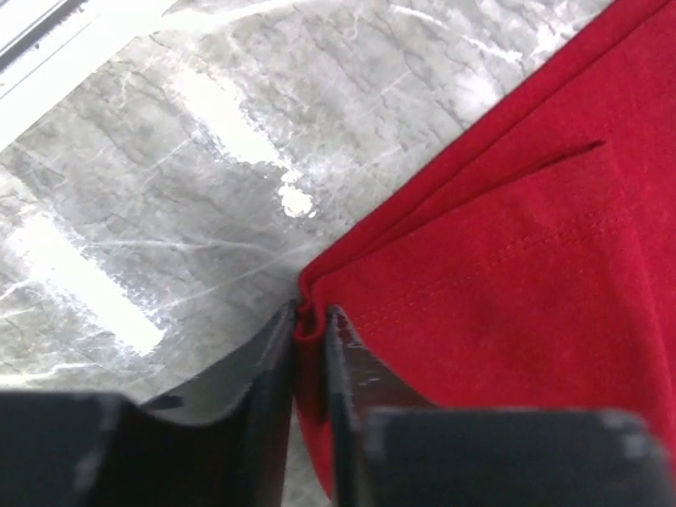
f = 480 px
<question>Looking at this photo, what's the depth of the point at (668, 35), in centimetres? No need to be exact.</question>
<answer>16 centimetres.</answer>
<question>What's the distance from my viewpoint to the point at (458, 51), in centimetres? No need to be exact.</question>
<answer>15 centimetres.</answer>
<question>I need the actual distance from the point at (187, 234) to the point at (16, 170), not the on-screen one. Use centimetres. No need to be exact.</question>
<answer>5 centimetres.</answer>
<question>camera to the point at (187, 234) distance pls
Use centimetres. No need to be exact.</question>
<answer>14 centimetres.</answer>
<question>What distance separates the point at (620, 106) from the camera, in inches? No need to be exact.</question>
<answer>6 inches.</answer>
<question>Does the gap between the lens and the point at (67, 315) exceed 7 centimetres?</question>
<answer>Yep.</answer>
